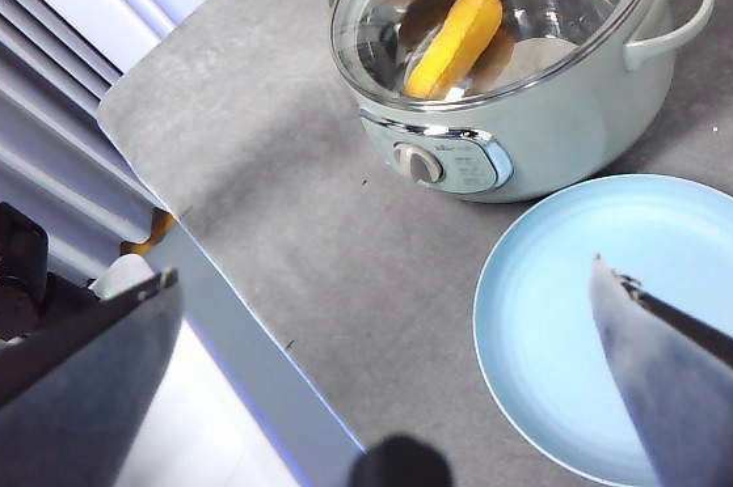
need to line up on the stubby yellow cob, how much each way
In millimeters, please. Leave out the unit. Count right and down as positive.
68, -12

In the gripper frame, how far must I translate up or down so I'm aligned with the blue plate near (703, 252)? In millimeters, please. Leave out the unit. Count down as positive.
117

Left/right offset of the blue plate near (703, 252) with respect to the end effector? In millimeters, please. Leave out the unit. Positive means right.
203

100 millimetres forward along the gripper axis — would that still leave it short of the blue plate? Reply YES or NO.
YES

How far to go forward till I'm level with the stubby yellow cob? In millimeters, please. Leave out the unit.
380

